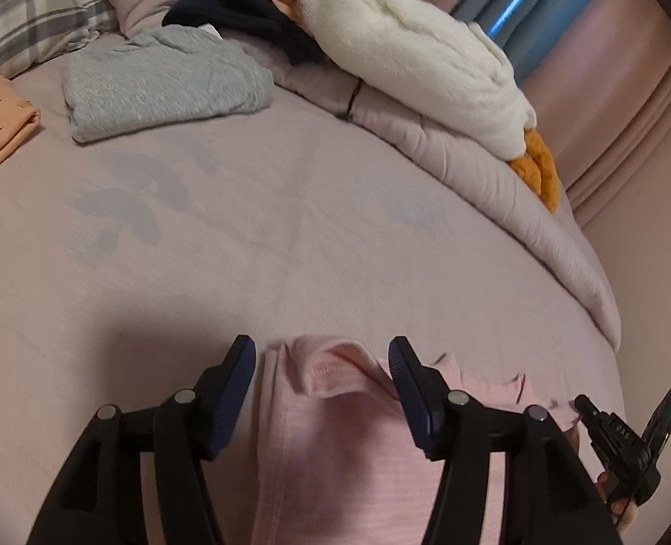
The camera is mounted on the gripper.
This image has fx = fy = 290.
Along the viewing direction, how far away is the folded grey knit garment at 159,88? Roughly 0.185 metres from the viewpoint.
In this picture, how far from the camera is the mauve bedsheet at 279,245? Estimated at 0.191 metres.
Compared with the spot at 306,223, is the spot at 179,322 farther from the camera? No.
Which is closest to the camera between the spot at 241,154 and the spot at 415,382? It looks like the spot at 415,382 is nearer.
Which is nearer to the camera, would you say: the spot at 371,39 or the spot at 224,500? The nearer one is the spot at 224,500.
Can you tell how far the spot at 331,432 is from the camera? About 0.133 metres from the camera.
